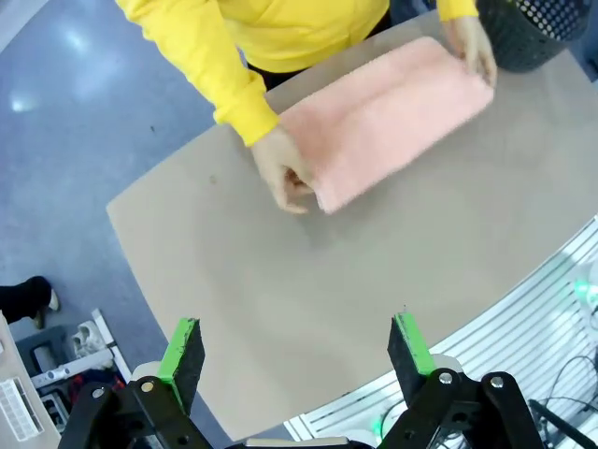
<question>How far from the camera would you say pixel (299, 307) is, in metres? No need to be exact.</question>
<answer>0.63 metres</answer>
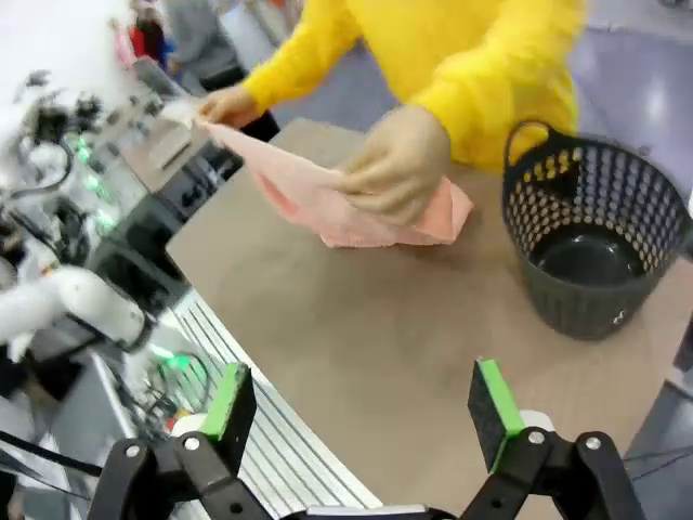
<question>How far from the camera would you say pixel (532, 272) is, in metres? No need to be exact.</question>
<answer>0.43 metres</answer>
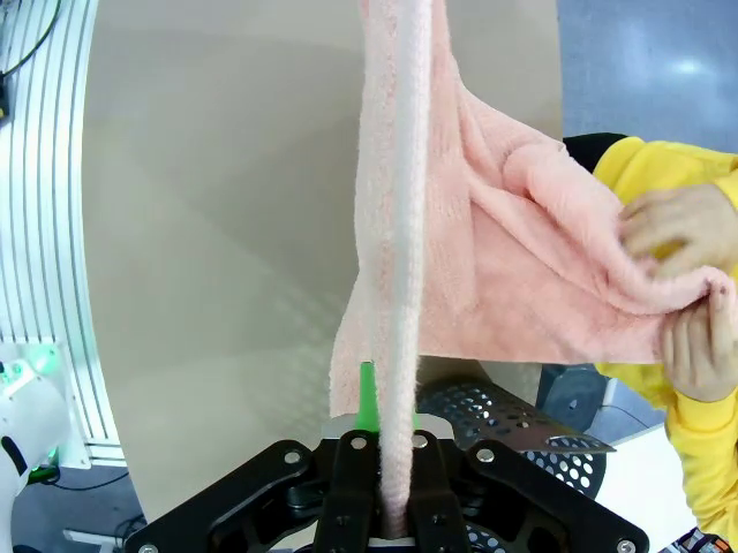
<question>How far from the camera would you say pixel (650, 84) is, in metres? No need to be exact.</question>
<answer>1.51 metres</answer>
